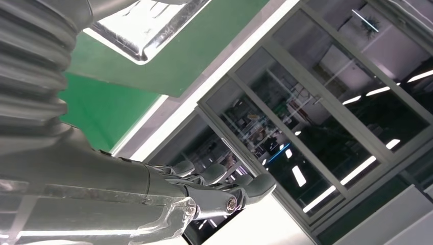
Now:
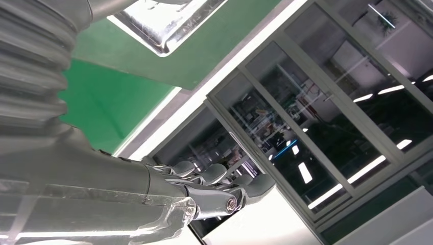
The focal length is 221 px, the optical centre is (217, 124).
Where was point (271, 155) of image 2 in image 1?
[265, 160]
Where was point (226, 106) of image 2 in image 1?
[217, 112]
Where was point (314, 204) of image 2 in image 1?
[309, 208]
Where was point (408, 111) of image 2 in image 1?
[395, 111]
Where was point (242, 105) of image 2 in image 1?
[233, 111]
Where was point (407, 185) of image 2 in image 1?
[398, 184]
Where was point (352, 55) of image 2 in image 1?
[339, 58]
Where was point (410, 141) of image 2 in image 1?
[398, 141]
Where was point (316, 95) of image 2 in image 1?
[306, 99]
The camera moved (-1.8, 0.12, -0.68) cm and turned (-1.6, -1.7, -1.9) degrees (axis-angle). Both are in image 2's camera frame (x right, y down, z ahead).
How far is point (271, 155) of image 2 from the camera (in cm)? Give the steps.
In image 1: (265, 160)
Lens distortion: small
Corrected for the turn = (265, 160) rotated by (1.6, 1.7, 1.9) degrees = (271, 156)
Shift in y = 156 − 155 = 1 px, too small to triangulate
Estimated depth ≈ 280.2 cm
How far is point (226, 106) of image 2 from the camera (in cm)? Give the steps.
In image 1: (217, 112)
Lens distortion: small
Corrected for the turn = (217, 112) rotated by (1.6, 1.7, 1.9) degrees = (224, 106)
Shift in x = 224 − 226 = -2 px, too small to triangulate
Estimated depth ≈ 291.6 cm
